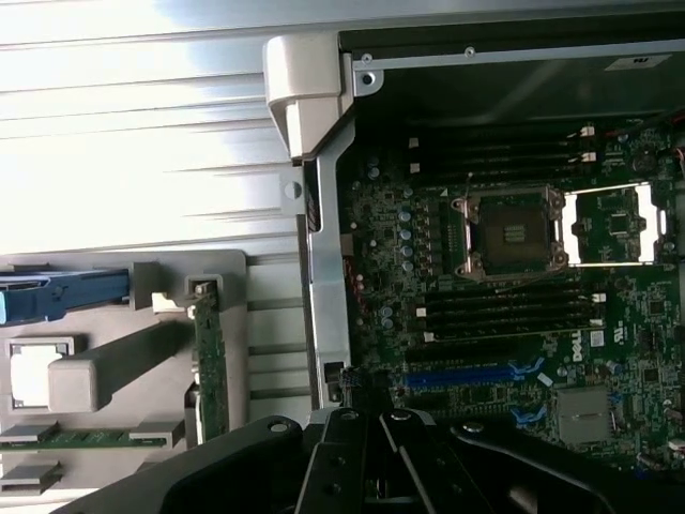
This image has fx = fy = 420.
- Checking: how far is point (371, 222) from my camera right now, in inches? Use a full sentence.
- The distance from the camera to point (371, 222) comes out to 13.8 in.
- Between point (576, 120) and point (637, 85), how far is it, in inches? Use a full sentence.
- Point (637, 85) and point (576, 120) are 2.5 in apart.
- Note to self: check how much farther point (593, 157) is from the camera than point (567, 84). Give it in inches. Use a full sentence.
- The depth gap between point (567, 84) and the farther point (593, 157) is 2.5 in.
